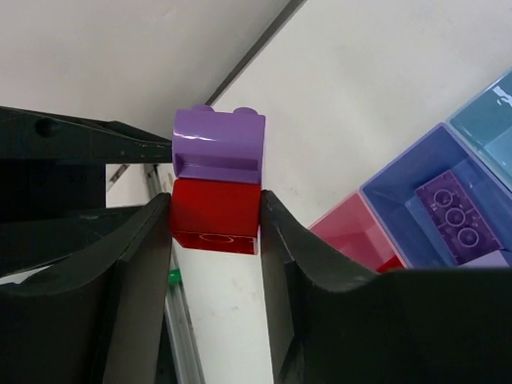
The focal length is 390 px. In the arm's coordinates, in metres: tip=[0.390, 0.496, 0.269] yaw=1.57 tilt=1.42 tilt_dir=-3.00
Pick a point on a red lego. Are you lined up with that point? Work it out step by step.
Red lego: at (214, 214)
Spot straight below the gripper: (217, 199)
Gap right in the picture: about 0.006 m
Gap up in the picture: about -0.009 m
Picture right, in the arm's axes = (cos(yaw), sin(yaw)) = (cos(1.57), sin(1.57)) = (0.001, 1.000)
Picture up, in the arm's axes = (-sin(yaw), cos(yaw)) = (-1.000, 0.001)
Move = gap right * picture right + gap up * picture up = 0.006 * (0.001, 1.000) + (-0.009) * (-1.000, 0.001) = (0.009, 0.006) m
New position = tip + move = (0.390, 0.496) + (0.009, 0.006) = (0.399, 0.502) m
Length of the move = sqrt(0.009^2 + 0.006^2) = 0.011 m
Lined up (within 0.02 m)? 0.011 < 0.02, so yes
